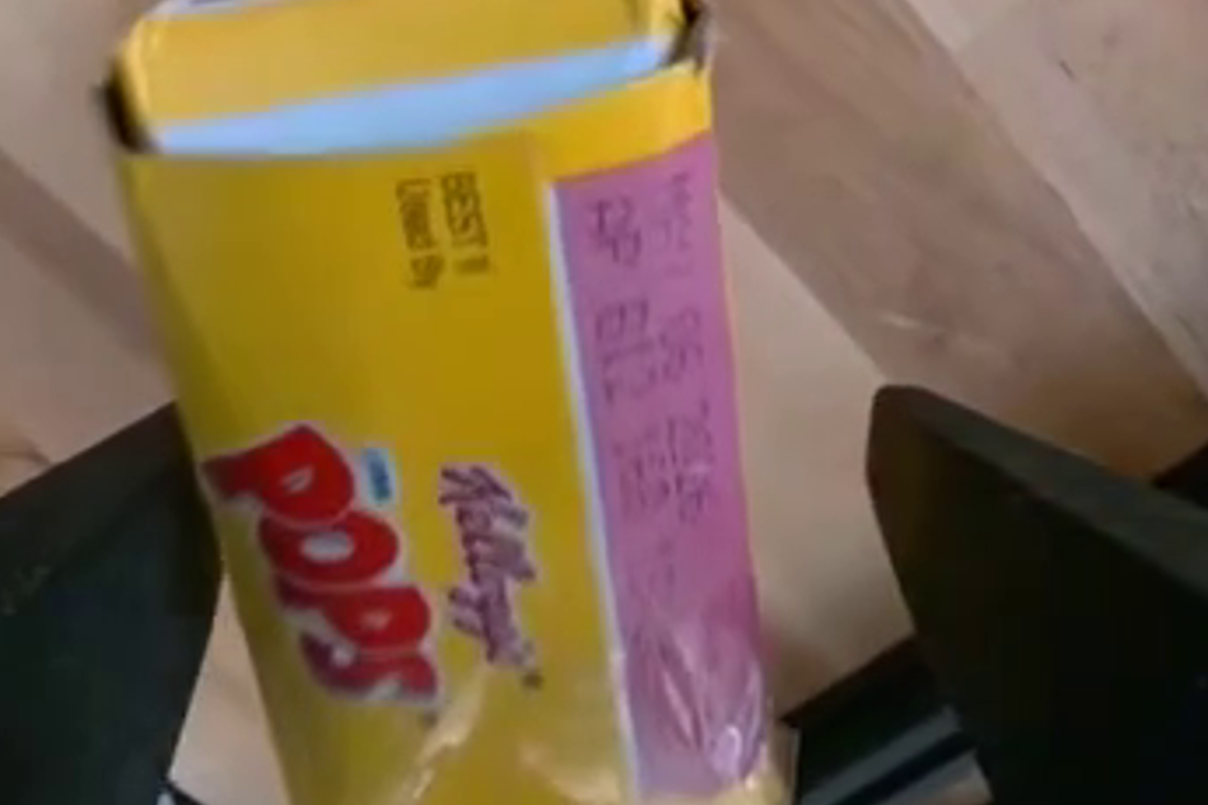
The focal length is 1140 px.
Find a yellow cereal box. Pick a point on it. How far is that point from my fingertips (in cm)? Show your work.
Where the fingertips would meet: pixel (571, 433), depth ≈ 10.9 cm
Yellow cereal box: pixel (418, 162), depth ≈ 6.9 cm
Forward = object depth - fingertip depth = 6.9 - 10.9 = -4.0 cm
Right of the fingertips ≈ -1.3 cm
Down from the fingertips ≈ -2.3 cm
Total distance = √(forward² + right² + down²) = √((-4.0)² + (-1.3)² + (-2.3)²) = 4.8 cm
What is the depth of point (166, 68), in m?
0.07
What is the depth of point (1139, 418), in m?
0.22
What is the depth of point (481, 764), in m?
0.09
